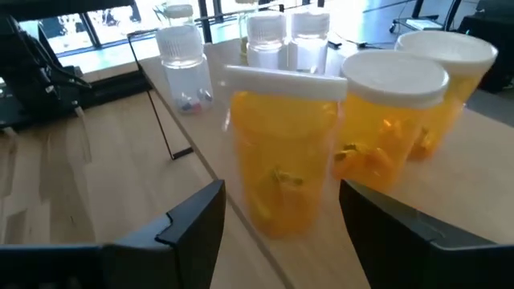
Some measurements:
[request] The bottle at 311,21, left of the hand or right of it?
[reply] right
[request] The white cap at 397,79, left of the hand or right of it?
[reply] right
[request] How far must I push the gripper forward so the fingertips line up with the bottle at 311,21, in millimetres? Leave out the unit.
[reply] 135
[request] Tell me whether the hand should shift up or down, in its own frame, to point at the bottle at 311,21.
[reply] up
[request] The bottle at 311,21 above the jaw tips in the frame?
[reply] yes
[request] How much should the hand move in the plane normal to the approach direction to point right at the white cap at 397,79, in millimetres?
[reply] right: 47, up: 43
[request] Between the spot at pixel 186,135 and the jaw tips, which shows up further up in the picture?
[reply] the spot at pixel 186,135
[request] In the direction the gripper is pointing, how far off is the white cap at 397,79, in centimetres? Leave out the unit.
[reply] 1.7
